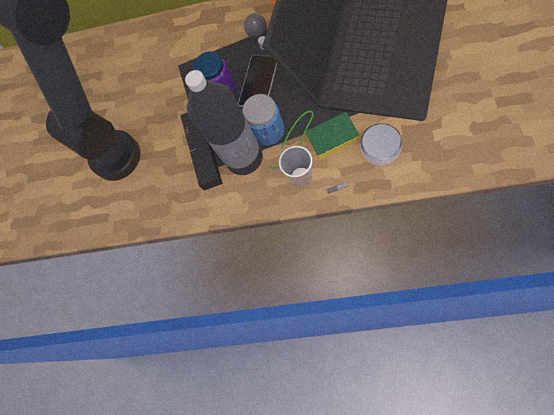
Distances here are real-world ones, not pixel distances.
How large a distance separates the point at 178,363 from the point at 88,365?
417 mm

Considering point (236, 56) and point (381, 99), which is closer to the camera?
point (381, 99)

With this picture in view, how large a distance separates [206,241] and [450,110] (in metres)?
1.297

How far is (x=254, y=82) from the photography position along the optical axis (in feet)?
3.391

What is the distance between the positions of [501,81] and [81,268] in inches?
73.68

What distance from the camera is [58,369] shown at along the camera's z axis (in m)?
1.911

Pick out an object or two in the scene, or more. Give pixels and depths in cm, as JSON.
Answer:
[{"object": "bottle", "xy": [222, 123], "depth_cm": 76.2}, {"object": "can", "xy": [381, 144], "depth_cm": 89.8}, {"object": "laptop", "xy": [359, 52], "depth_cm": 99.9}, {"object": "ball", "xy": [255, 25], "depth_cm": 103.2}]

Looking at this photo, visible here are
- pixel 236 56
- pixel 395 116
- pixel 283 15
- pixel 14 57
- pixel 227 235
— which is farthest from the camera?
pixel 227 235

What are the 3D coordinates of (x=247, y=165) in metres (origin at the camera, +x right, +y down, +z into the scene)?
(-0.063, -0.091, 0.934)

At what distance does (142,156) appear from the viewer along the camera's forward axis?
104.0cm

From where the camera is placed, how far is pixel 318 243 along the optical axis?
1864 mm

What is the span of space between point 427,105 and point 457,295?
1.449ft

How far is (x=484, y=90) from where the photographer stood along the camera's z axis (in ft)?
3.048

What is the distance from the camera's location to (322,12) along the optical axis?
0.968 m

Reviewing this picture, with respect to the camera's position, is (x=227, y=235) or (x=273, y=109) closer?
(x=273, y=109)

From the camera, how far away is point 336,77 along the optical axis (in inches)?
39.00

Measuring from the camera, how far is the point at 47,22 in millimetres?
687

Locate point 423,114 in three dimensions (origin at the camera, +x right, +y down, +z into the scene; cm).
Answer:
(31.3, -20.0, 92.5)
